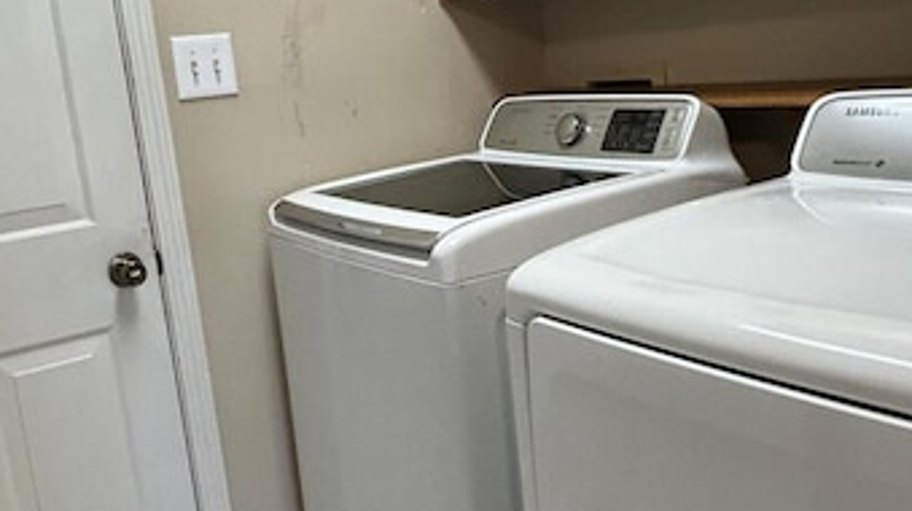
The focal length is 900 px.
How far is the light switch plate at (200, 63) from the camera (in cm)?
182.8
